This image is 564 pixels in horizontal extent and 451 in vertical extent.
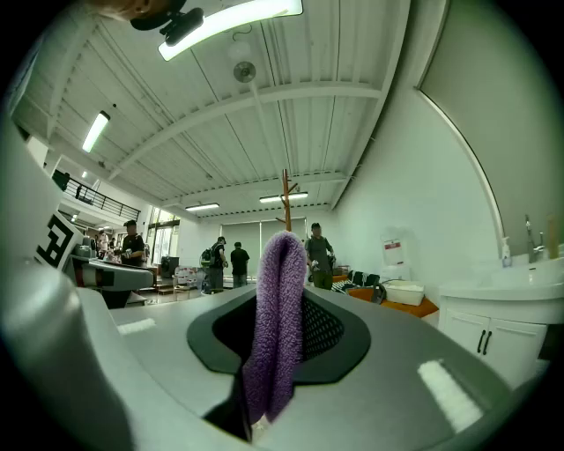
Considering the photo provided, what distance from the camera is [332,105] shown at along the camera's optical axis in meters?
1.35

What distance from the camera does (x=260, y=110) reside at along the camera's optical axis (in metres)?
1.26

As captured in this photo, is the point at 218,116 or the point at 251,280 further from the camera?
the point at 251,280

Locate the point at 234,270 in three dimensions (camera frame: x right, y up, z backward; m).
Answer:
(-1.216, -1.294, -3.196)

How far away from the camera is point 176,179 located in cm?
257.3

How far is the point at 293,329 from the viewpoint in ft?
0.22

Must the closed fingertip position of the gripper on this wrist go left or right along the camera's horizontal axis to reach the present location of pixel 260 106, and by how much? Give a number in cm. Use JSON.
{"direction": "left", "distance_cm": 23.5}

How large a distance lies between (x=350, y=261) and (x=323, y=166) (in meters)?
2.47

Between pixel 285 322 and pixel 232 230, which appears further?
pixel 232 230

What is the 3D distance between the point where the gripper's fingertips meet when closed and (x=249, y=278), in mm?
4800

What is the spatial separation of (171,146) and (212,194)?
1.57 metres

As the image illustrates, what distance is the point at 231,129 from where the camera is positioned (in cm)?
166.7

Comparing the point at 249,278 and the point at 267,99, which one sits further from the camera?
the point at 249,278

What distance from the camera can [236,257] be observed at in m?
3.23

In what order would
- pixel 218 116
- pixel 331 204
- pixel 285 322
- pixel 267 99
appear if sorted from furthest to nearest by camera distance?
1. pixel 331 204
2. pixel 218 116
3. pixel 267 99
4. pixel 285 322

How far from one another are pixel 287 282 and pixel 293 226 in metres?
4.57

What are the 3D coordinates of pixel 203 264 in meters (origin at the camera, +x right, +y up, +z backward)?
(-1.875, -1.049, -2.808)

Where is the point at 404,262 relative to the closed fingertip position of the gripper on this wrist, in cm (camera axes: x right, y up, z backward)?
(148.0, -46.1, -113.2)

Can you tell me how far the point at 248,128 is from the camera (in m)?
1.68

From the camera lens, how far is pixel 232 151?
6.793ft

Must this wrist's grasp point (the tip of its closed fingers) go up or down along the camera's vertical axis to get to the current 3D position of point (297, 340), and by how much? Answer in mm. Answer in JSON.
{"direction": "down", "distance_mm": 20}

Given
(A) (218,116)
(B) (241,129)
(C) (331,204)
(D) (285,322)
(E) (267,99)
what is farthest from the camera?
(C) (331,204)

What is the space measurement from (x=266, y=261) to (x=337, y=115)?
218.2 cm

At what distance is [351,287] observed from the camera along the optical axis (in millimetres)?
2424

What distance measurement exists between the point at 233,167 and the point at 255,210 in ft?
7.88

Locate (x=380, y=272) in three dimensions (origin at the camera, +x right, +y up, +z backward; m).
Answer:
(1.634, -0.870, -1.847)

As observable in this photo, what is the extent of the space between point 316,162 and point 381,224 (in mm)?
1632
